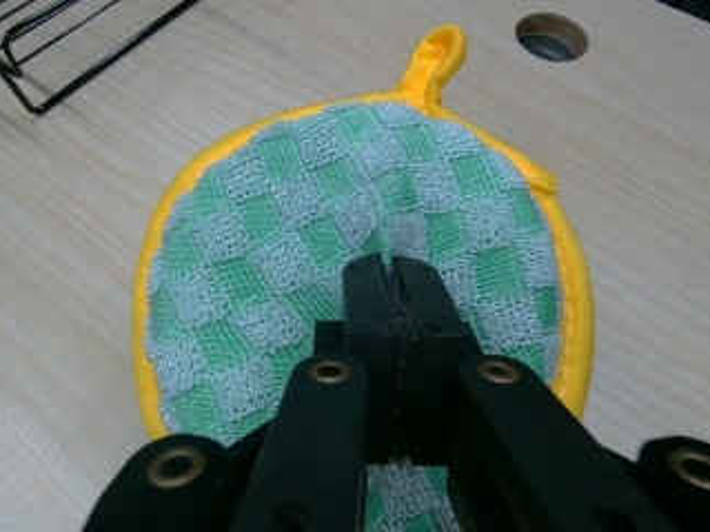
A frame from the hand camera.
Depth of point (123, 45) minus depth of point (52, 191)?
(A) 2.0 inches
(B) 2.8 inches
(A)
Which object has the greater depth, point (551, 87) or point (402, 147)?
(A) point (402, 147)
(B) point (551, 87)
(B)
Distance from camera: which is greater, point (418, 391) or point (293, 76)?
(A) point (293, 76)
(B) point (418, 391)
(A)
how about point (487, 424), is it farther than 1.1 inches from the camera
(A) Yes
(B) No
(A)
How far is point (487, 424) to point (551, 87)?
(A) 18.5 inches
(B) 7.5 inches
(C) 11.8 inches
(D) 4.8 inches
(C)
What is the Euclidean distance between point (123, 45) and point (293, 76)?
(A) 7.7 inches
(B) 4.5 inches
(B)
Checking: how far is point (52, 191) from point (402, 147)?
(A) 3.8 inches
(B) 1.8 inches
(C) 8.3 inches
(C)
